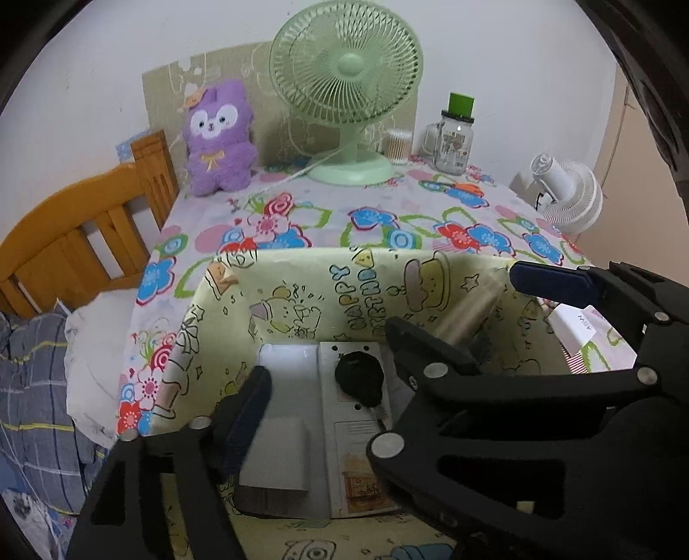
<question>Could you estimate how far the point at x=368, y=261 is from the camera?
[A] 0.149 meters
[B] 0.083 meters</question>
<answer>A</answer>
<question>Is the point at x=150, y=167 more than 0.3 meters from where the picture was taken?
[A] Yes
[B] No</question>
<answer>A</answer>
<question>How far back from the lens is the point at x=500, y=186?
[A] 0.059 meters
[B] 0.243 meters
[C] 0.120 meters
[D] 0.491 meters</question>
<answer>D</answer>
<question>Determine whether the point at x=367, y=112 is positioned farther from the camera than the point at x=331, y=422.
[A] Yes
[B] No</question>
<answer>A</answer>
<question>Estimate the distance that separates the point at x=471, y=217 and the point at x=500, y=186.
[A] 1.065 meters
[B] 0.385 meters
[C] 0.231 meters
[D] 0.640 meters</question>
<answer>C</answer>
<question>Camera-to-point at x=187, y=241 range?
[A] 0.542 meters
[B] 0.317 meters</question>
<answer>B</answer>
